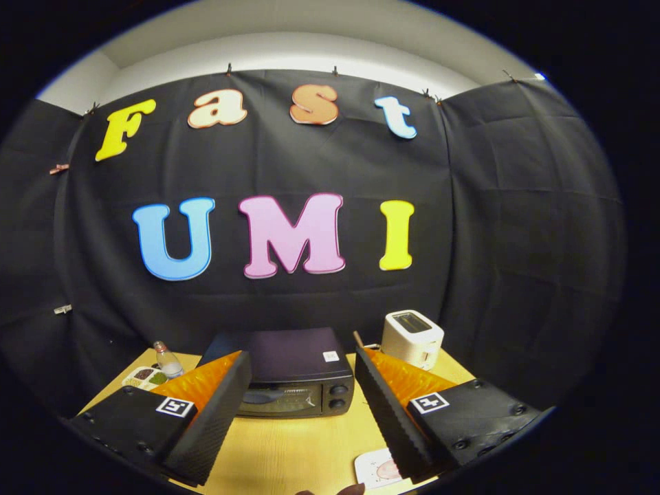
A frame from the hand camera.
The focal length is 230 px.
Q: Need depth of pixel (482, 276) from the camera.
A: about 0.870 m
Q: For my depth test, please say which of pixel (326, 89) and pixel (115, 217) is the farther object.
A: pixel (326, 89)
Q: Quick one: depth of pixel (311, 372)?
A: about 0.366 m
